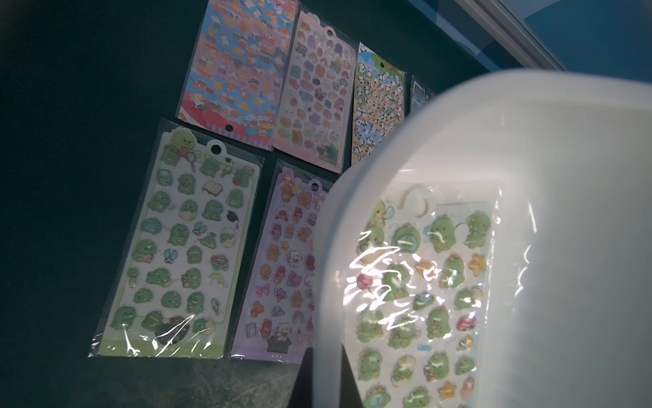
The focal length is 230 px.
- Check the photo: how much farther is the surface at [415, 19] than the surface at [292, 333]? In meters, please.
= 0.154
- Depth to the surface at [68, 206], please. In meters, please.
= 0.185
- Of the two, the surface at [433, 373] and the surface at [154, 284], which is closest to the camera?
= surface at [433, 373]
